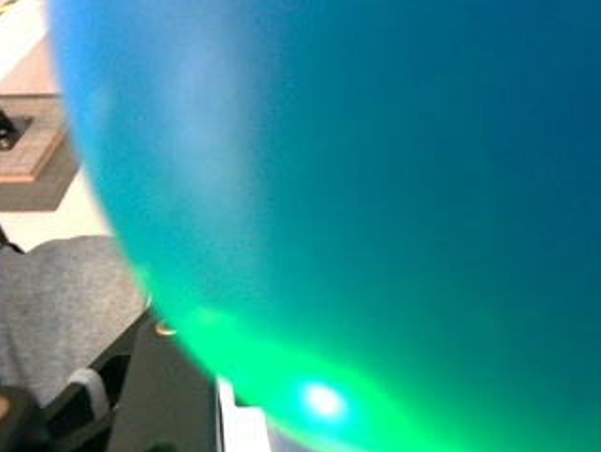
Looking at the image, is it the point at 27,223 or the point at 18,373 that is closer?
the point at 18,373

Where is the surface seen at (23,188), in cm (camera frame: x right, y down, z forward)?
(-99.9, -13.5, 157.5)

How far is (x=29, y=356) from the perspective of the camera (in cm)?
29.9

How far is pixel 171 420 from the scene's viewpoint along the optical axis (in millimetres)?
64

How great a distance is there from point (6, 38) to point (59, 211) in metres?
1.665

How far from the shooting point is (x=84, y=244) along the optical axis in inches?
14.27

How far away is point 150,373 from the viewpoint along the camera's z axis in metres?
0.074

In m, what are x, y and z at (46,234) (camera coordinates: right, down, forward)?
(-0.816, 0.027, 1.397)

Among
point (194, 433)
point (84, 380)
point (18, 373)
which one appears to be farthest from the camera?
point (18, 373)

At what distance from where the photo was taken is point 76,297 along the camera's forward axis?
1.045 feet

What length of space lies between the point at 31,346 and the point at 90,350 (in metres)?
0.038

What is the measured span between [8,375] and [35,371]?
16 mm

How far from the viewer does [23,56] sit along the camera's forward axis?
234.8 cm

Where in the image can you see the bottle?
[427,206]

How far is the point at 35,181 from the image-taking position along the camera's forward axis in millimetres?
1596

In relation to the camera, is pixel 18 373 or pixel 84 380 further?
pixel 18 373

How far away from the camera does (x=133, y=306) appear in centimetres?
32.0

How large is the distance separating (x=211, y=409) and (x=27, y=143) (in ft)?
6.719
